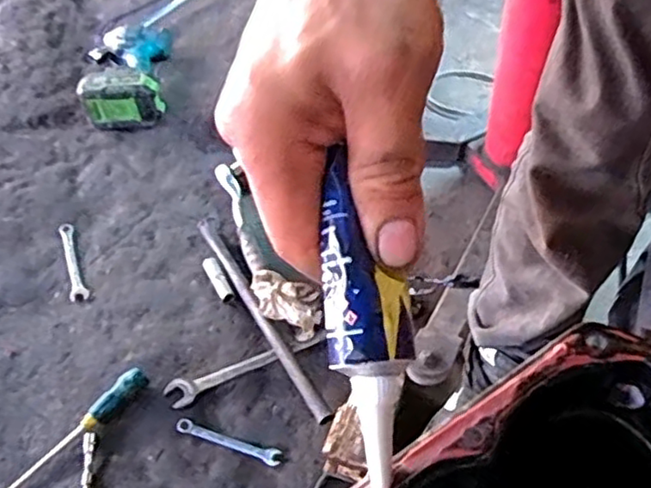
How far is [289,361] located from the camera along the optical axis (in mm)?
877

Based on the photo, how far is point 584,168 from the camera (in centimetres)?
49.2

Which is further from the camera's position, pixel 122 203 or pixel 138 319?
pixel 122 203

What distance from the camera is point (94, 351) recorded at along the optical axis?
94.4cm

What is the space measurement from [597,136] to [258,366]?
0.585 metres

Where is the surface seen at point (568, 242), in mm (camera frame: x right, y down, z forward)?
(206, -1, 549)

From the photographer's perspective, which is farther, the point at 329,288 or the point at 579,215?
the point at 579,215

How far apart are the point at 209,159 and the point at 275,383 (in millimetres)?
488

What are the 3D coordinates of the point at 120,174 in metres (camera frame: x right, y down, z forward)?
(-0.359, -0.119, 1.211)

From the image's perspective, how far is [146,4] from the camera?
5.359 feet

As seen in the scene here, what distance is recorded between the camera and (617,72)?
1.442 ft

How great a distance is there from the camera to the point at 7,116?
1.315 meters

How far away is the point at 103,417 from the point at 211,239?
32.8cm

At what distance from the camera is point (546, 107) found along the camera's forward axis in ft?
1.608

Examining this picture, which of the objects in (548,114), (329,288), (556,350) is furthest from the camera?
(548,114)

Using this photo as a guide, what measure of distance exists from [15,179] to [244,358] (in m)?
0.563

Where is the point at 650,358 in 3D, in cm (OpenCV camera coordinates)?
(12.5, 4.4, 24.2)

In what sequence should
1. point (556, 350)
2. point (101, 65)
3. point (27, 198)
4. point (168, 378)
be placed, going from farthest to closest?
1. point (101, 65)
2. point (27, 198)
3. point (168, 378)
4. point (556, 350)

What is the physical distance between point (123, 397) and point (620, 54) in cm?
71.0

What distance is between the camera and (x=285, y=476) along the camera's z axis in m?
0.810

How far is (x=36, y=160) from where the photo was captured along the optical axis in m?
1.240

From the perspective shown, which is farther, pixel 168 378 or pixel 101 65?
pixel 101 65

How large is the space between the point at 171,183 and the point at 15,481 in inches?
21.79
